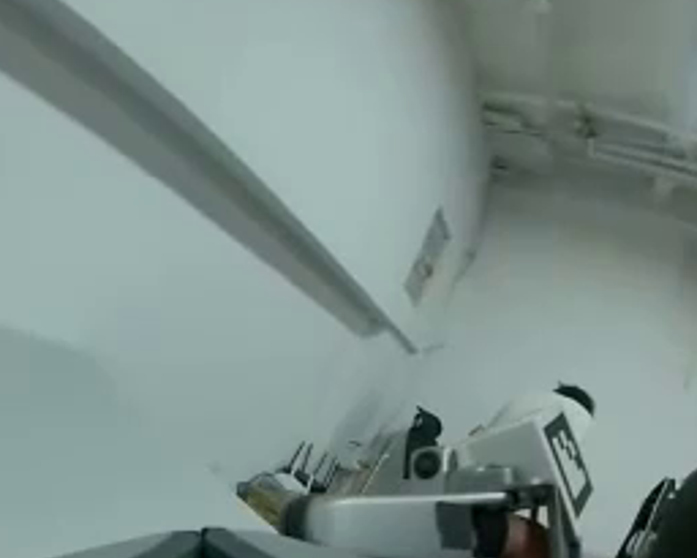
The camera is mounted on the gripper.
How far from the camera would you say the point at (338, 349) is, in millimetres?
From the lens, the point at (338, 349) is about 2235 millimetres away.
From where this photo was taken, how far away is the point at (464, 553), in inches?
Relative to the camera, the point at (464, 553) sits at a depth of 5.9 inches.
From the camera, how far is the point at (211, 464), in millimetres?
From where the picture was taken, the point at (211, 464) is about 1600 millimetres away.
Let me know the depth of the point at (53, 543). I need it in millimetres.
Looking through the camera, the point at (53, 543) is about 273 millimetres away.
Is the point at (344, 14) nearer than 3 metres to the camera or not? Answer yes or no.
yes
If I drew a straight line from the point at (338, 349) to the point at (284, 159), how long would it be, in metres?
Measured point to point, the point at (338, 349) and the point at (284, 159) are 1.234 metres apart.
